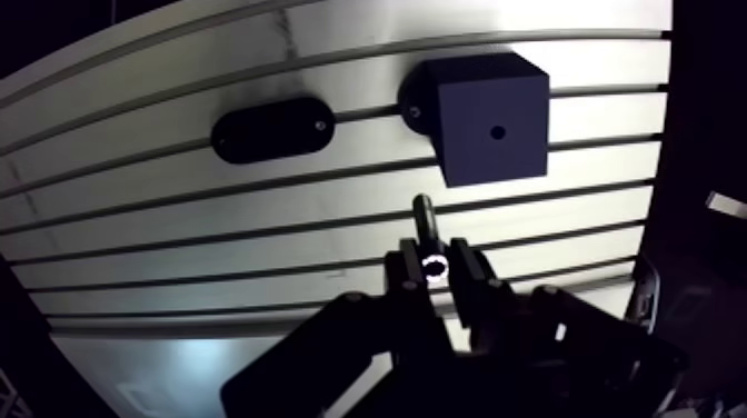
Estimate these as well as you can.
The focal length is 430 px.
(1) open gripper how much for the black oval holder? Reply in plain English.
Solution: Side to side, the width of the black oval holder is about 4.6 centimetres.
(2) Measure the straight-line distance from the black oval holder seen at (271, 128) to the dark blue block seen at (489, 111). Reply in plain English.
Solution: Going straight from the black oval holder to the dark blue block covers 16.6 centimetres.
